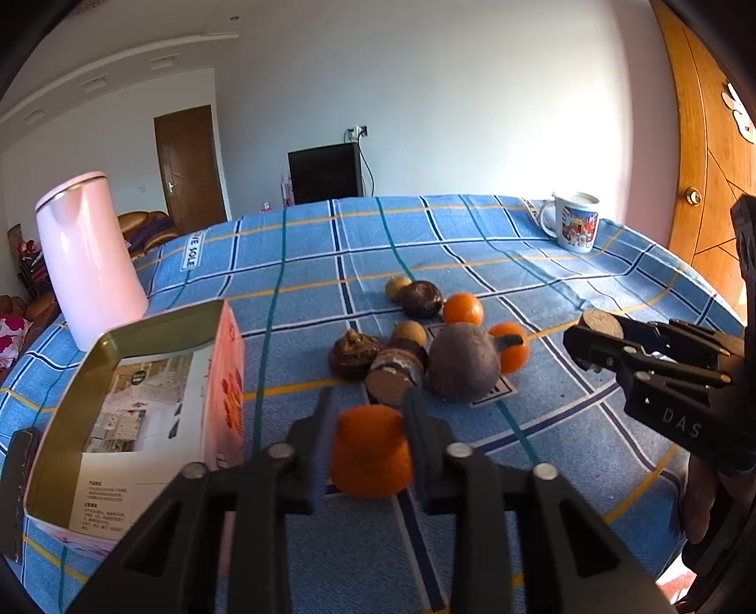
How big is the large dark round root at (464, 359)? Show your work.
True size ≈ 4.7 cm
Opposite edges: (462, 402), (466, 322)
Size in the image = sqrt((466 - 462)^2 + (402 - 322)^2) = 80 px
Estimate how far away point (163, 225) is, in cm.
261.6
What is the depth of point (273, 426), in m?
0.17
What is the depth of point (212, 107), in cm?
287.5
